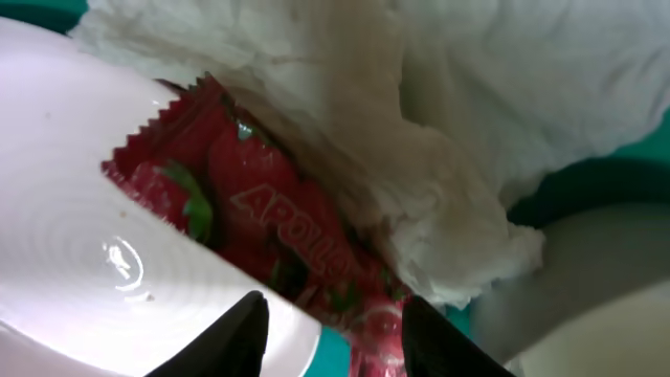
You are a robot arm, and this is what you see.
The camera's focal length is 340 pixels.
please estimate depth for the spot at x=607, y=96
Reply in plain English. From where the picture was taken, the spot at x=607, y=96 is about 91 mm away.
Out of the spot at x=421, y=148 and the spot at x=105, y=97, which one is the farther away? Reply in plain English. Of the spot at x=421, y=148 and the spot at x=105, y=97, the one farther from the camera is the spot at x=105, y=97.
How far does the spot at x=280, y=71 sit from the spot at x=421, y=148? Reply in plain English. As the crow flies, the spot at x=421, y=148 to the spot at x=280, y=71 is 40 mm.
